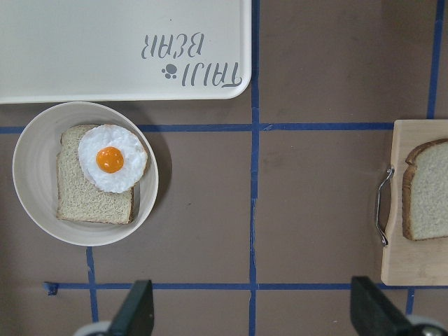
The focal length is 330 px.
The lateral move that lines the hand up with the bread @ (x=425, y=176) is 25.0cm right.
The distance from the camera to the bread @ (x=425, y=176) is 42.7cm.
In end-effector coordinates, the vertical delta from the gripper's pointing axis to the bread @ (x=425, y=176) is 1.6cm up.
